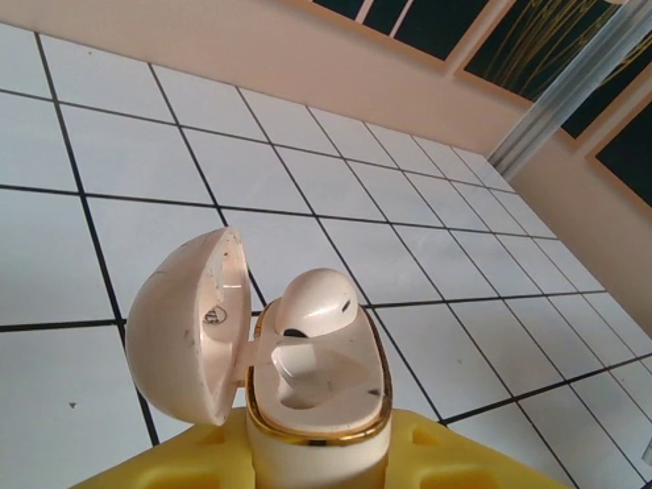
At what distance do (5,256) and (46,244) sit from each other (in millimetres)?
23

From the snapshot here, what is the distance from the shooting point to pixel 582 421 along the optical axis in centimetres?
46.0

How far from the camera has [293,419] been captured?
7.0 centimetres

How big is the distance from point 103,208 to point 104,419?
145 mm

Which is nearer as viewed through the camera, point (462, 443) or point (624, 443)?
point (462, 443)

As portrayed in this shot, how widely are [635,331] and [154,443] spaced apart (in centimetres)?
66.5

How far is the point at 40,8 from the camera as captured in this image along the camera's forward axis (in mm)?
417

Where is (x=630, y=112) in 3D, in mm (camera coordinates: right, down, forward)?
(455, -197, 797)

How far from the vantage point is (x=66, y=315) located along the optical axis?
0.848ft

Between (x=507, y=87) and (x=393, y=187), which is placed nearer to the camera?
(x=393, y=187)

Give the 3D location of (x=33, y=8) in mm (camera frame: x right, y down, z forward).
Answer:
(-239, -193, 415)

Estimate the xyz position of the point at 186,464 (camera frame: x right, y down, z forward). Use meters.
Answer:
(-0.019, 0.030, 0.069)

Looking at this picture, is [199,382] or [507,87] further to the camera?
[507,87]

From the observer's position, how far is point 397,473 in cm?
7.0

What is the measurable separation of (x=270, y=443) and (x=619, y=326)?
71.9cm

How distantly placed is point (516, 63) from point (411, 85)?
18.5cm

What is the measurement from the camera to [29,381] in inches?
8.85

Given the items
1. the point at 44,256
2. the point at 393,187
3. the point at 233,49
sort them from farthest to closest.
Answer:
the point at 393,187 → the point at 233,49 → the point at 44,256

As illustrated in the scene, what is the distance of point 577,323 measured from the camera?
60.5 centimetres

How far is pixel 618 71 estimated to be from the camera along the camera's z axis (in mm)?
811

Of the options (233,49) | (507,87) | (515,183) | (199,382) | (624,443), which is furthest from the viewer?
(515,183)

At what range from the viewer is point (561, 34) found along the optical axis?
2.499ft

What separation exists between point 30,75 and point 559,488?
43.4cm
